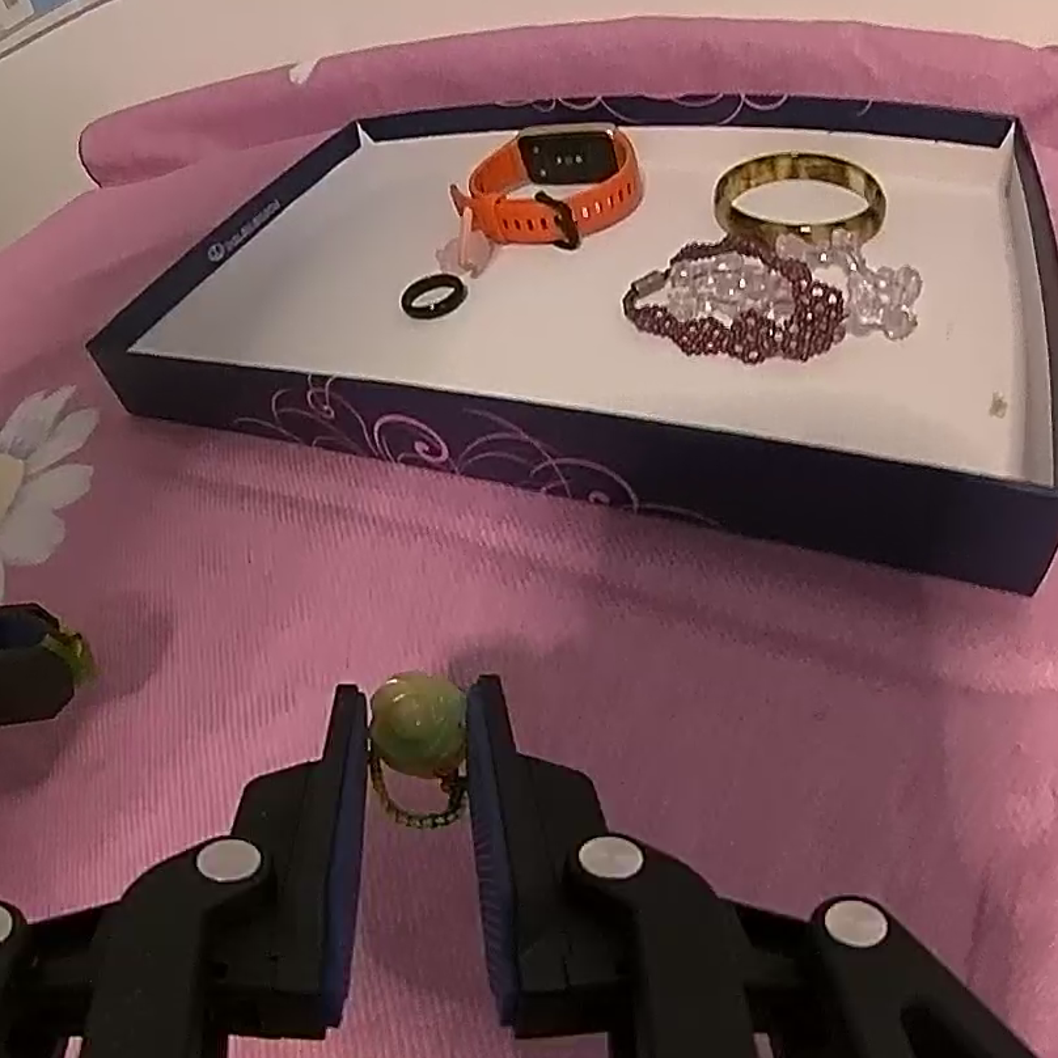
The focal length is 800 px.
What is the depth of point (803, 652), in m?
0.144
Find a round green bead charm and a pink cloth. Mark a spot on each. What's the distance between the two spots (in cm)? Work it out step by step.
Round green bead charm: pixel (417, 712), depth ≈ 12.2 cm
Pink cloth: pixel (802, 724), depth ≈ 13.4 cm
Gap across the image ≈ 7.3 cm
Depth gap = 13.4 − 12.2 = 1.2 cm
Total distance = √(gap across the image² + depth gap²) = √(7.3² + 1.2²) = 7.4 cm
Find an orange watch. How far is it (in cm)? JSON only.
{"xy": [591, 157], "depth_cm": 28.7}
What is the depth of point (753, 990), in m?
0.064
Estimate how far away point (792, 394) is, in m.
0.190
